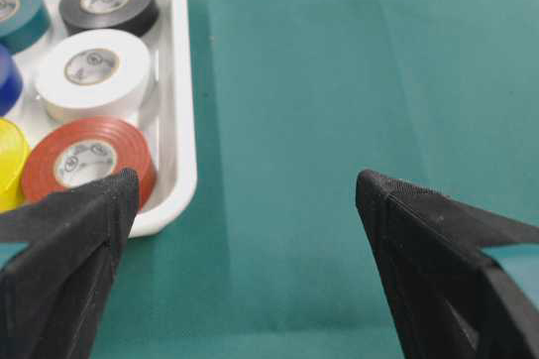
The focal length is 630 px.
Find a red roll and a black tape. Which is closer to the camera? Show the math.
Red roll: pixel (86, 150), depth: about 37.4 cm
Black tape: pixel (135, 14), depth: about 44.6 cm
Depths: 37.4 < 44.6
Answer: red roll
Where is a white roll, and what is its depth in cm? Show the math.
Location: (95, 73)
Endpoints: (36, 80), (149, 69)
Size in the image = sqrt((149 - 36)^2 + (80 - 69)^2) = 114 px
True size: about 7.4 cm
Depth = focal length * true size / size in the image = 630 * 7.4 / 114 = 40.9 cm
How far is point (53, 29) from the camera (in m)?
0.477
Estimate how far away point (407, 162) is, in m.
0.360
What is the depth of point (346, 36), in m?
0.435
